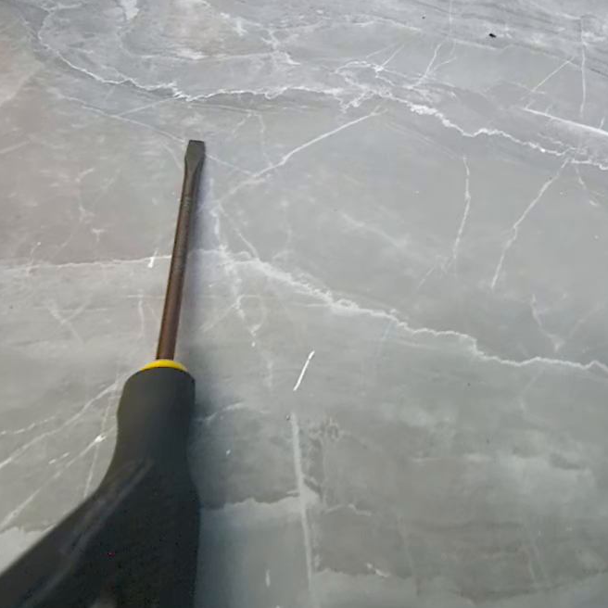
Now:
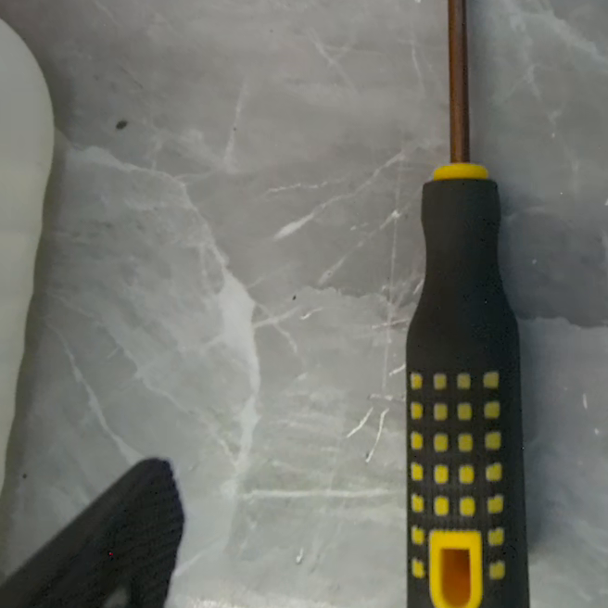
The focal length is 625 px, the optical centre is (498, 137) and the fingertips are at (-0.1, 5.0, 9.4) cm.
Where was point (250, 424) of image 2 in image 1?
out of view
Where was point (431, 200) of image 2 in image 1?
[129, 391]
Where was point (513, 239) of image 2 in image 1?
[210, 436]
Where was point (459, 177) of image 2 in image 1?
[158, 366]
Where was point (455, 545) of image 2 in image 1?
out of view
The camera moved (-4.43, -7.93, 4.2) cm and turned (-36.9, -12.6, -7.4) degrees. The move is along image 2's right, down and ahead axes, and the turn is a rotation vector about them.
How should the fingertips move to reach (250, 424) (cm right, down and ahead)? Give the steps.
Same point in image 1: out of view, so can't triangulate
Depth by eye ≈ 16.2 cm
Right of the camera ≈ -6.4 cm
Down from the camera ≈ 7.0 cm
From the fingertips = (right, down, depth) - fingertips = (-6.4, 7.0, 16.2) - (-0.1, 5.0, 9.4) = (-6.3, 2.0, 6.8) cm
Between the fingers? no
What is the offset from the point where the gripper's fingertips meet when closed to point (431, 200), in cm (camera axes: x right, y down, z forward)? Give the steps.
Same point in image 1: (129, 391)
Lens distortion: small
Corrected for the turn = (129, 391) rotated by (36.9, 12.6, 7.4) degrees = (303, -68)
Parallax in y = -68 - 200 = -268 px
Pixels from centre = -68 - 137 = -205 px
Depth = (focal length · move down - pixels from centre · move ahead) / parallax = (625 · (-7.93) - (-205) · 4.2) / (-268) = (-4956.25 - (-861)) / (-268) = -4095.25 / (-268) = 15.3 cm
Right of the camera = (x - centre x) · depth / focal length = (431 - 498) · 15.3 / 625 = -1.6 cm
Down from the camera = (y - centre y) · depth / focal length = (200 - 137) · 15.3 / 625 = 1.5 cm
From the fingertips = (right, down, depth) - fingertips = (-1.6, 1.5, 15.3) - (-0.1, 5.0, 9.4) = (-1.5, -3.5, 5.9) cm
Between the fingers? no
